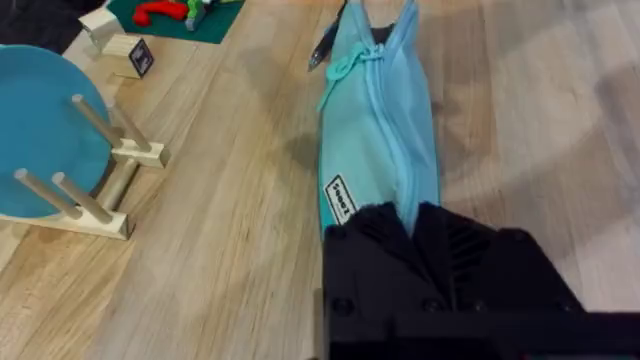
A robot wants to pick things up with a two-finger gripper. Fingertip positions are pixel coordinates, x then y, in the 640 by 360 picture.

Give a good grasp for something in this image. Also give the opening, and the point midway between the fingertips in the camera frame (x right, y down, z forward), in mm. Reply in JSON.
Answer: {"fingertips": [[101, 66], [158, 67]], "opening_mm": 59, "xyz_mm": [-190, -119, 370]}

